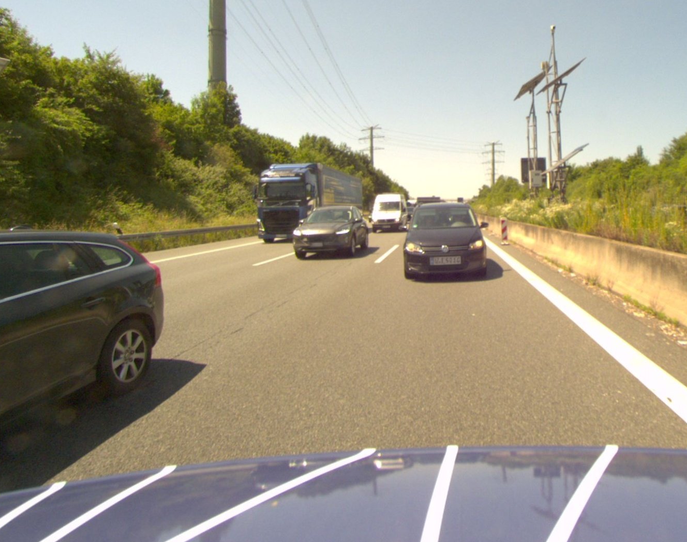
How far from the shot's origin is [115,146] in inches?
1282

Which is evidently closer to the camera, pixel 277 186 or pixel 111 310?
pixel 111 310

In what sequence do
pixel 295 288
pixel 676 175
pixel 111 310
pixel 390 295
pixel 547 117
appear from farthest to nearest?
1. pixel 676 175
2. pixel 547 117
3. pixel 295 288
4. pixel 390 295
5. pixel 111 310

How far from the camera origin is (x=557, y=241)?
430 inches

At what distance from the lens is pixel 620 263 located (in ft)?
22.4

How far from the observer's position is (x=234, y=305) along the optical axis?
9.28 m

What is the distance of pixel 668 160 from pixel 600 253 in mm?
58515

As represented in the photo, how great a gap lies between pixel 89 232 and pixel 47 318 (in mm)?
17796

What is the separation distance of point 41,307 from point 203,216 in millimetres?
30278

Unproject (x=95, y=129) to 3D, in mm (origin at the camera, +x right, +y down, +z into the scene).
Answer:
(-13274, -8071, 29443)

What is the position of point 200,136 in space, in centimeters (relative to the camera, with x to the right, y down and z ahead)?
(-1201, -1201, 4449)

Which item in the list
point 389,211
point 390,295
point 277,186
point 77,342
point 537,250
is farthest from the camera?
point 389,211

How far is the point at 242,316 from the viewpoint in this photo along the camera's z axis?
8.22m

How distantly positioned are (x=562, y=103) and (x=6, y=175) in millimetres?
19859

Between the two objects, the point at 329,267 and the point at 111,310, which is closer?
the point at 111,310

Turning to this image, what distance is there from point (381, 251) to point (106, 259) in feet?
44.5

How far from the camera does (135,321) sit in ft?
15.7

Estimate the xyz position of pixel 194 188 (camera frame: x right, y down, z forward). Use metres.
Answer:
(-10.52, -6.36, 38.29)

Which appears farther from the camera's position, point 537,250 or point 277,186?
point 277,186

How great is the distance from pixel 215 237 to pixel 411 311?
23078mm

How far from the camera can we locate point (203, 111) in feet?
160

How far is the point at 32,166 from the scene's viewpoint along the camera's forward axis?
23.2m

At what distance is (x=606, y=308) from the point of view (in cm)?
663
